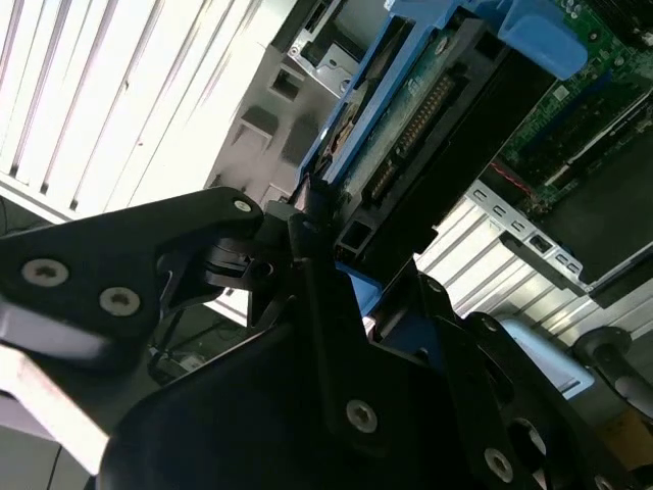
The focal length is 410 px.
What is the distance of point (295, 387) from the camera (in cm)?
7.5

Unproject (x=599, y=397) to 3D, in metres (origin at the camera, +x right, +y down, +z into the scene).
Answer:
(1.362, 0.773, 1.982)

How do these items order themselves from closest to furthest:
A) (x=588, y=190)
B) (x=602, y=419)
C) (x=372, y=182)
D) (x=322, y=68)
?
(x=372, y=182) → (x=322, y=68) → (x=588, y=190) → (x=602, y=419)

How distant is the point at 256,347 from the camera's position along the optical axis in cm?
7.9

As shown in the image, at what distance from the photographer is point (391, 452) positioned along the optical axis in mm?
68

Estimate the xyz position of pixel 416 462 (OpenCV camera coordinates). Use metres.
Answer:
(0.016, 0.038, 0.069)

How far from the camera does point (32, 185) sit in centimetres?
51.9

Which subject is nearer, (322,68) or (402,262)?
(402,262)

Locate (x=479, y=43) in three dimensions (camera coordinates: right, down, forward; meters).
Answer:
(0.040, -0.051, 0.103)

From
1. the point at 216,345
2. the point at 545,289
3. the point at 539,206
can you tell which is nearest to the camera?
the point at 539,206

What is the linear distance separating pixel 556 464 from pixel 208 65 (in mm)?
455

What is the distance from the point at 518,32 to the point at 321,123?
37.2cm

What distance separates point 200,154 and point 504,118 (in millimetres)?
435

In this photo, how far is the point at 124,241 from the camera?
83 mm

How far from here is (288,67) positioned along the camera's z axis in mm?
389

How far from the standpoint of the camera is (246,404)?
0.221 ft

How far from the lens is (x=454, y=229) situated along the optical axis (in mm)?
524

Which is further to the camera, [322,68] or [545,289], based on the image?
[545,289]

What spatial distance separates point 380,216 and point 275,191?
1.242 ft

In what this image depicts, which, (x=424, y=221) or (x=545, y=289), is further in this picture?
(x=545, y=289)

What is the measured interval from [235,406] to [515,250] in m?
0.363

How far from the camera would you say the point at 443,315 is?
11.6 centimetres

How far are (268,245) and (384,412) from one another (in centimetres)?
6.0
